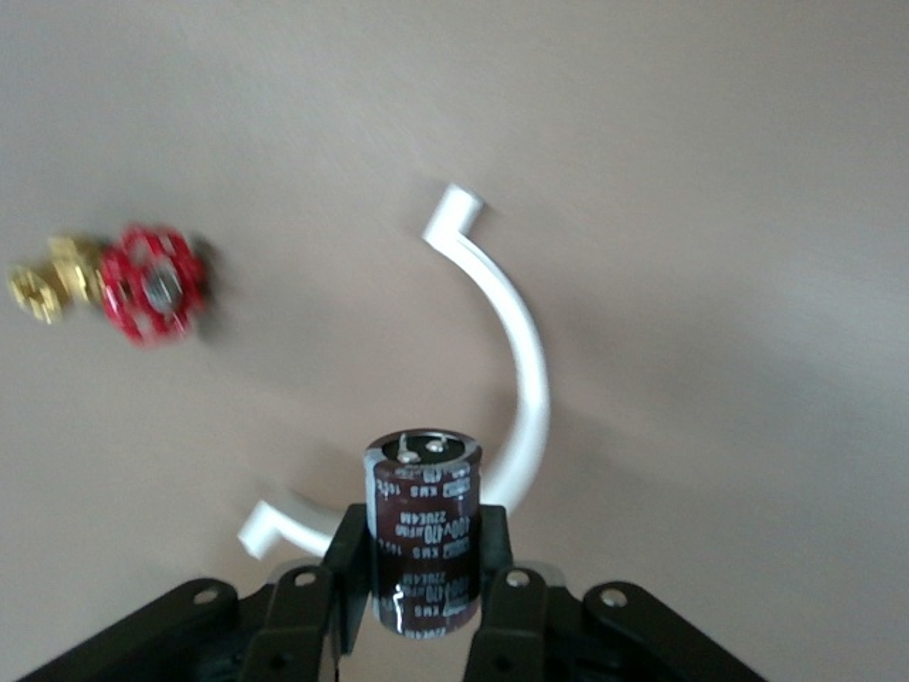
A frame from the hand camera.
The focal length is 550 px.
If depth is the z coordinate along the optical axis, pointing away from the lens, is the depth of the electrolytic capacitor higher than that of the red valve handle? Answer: no
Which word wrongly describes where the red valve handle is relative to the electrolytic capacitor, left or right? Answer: right
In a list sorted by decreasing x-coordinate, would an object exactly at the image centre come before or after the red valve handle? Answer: before
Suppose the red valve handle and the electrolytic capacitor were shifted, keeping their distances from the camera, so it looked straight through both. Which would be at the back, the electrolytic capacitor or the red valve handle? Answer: the red valve handle
